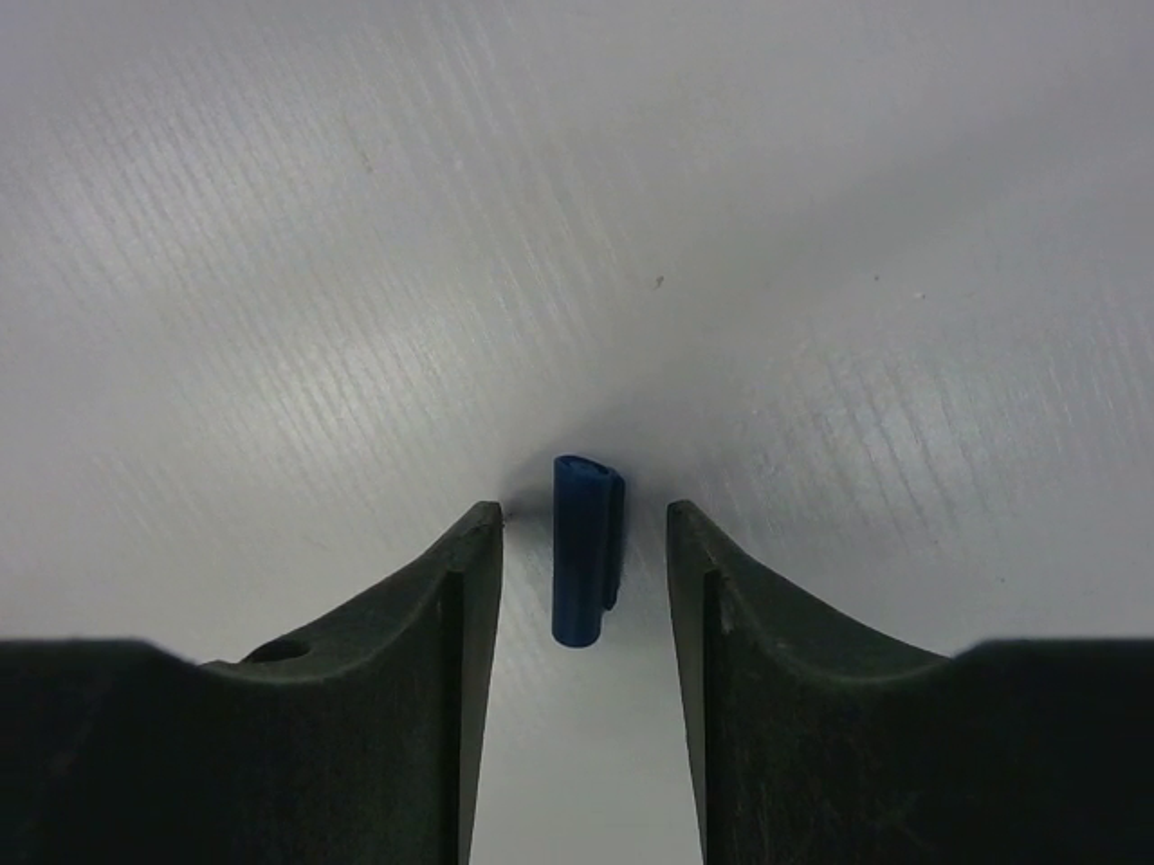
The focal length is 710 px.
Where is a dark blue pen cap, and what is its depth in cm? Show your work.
Location: (581, 564)
Edges: (554, 552), (623, 553)
Size in the image = √((623 − 554)² + (553 − 552)²) = 69 px
Real size ≈ 1.5 cm
Distance = focal length × real size ÷ size in the image = 710 × 1.5 ÷ 69 = 15.4 cm
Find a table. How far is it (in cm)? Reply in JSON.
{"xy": [363, 236], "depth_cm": 13.9}
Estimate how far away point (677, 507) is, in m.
0.139
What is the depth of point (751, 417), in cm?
14.3
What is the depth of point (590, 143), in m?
0.130
